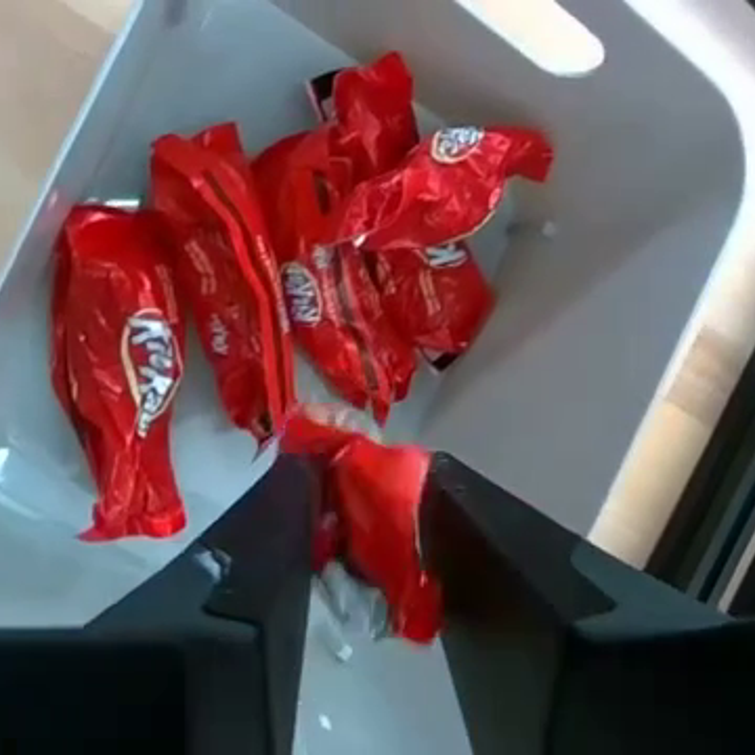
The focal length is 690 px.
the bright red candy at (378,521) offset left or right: 2 mm to the left.
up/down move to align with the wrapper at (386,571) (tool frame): 4 mm down.
